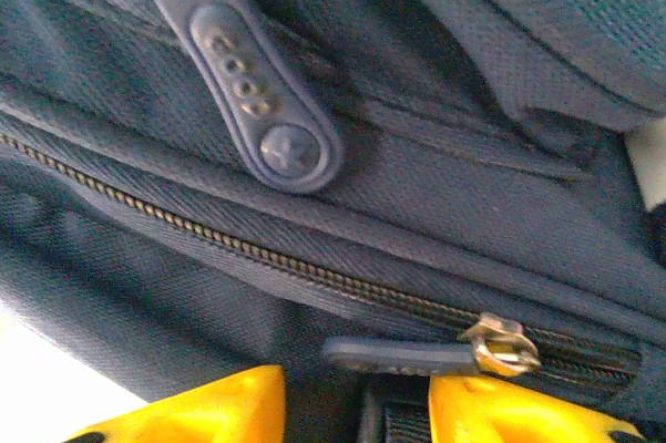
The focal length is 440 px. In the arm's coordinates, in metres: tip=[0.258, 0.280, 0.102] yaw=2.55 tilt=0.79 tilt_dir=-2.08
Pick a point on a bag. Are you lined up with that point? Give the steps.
Bag: at (213, 192)
Spot straight below the gripper: (359, 388)
Error right in the image: about -0.024 m
Error up in the image: about 0.036 m
Image right, in the arm's axes = (cos(yaw), sin(yaw)) = (cos(2.55), sin(2.55)) = (-0.830, 0.558)
Image up, in the arm's axes = (-sin(yaw), cos(yaw)) = (-0.558, -0.830)
Move = error right * image right + error up * image up = -0.024 * (-0.830, 0.558) + 0.036 * (-0.558, -0.830) = (0.000, -0.043) m
Goal = tip + move = (0.258, 0.280) + (0.000, -0.043) = (0.258, 0.237) m
Length of the move = sqrt(0.000^2 + (-0.043)^2) = 0.043 m
Lined up (within 0.02 m)? 0.043 >= 0.02, so no
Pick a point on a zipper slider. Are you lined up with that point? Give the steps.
Zipper slider: at (286, 138)
Spot straight below the gripper: (359, 388)
Error right in the image: about -0.008 m
Error up in the image: about 0.041 m
Image right, in the arm's axes = (cos(yaw), sin(yaw)) = (cos(2.55), sin(2.55)) = (-0.830, 0.558)
Image up, in the arm's axes = (-sin(yaw), cos(yaw)) = (-0.558, -0.830)
Move = error right * image right + error up * image up = -0.008 * (-0.830, 0.558) + 0.041 * (-0.558, -0.830) = (-0.016, -0.038) m
Goal = tip + move = (0.258, 0.280) + (-0.016, -0.038) = (0.242, 0.242) m
Length of the move = sqrt((-0.016)^2 + (-0.038)^2) = 0.041 m
Lined up (within 0.02 m)? 0.041 >= 0.02, so no
